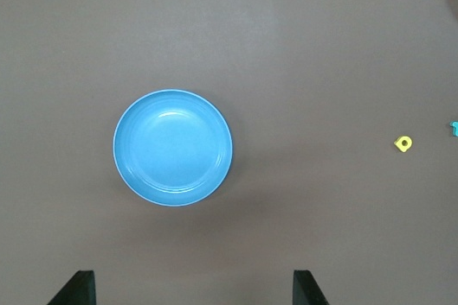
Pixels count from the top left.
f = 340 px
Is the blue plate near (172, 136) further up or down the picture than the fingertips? Up.
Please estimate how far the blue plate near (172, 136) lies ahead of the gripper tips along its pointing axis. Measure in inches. 16.4 inches.
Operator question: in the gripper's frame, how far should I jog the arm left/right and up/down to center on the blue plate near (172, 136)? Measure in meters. Left: 0.065 meters, up: 0.051 meters.
